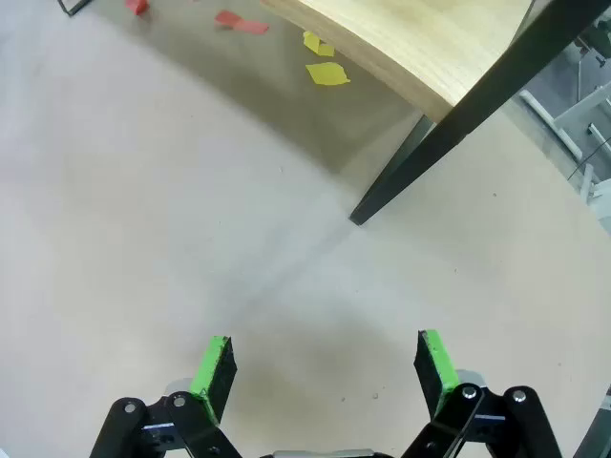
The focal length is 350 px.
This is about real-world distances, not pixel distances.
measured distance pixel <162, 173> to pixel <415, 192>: 19.9 cm.
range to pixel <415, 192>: 25.7 cm.
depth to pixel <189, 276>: 24.8 cm.
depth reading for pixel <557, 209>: 25.2 cm.
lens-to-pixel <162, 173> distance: 26.2 cm.
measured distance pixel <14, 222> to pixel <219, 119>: 22.3 cm.
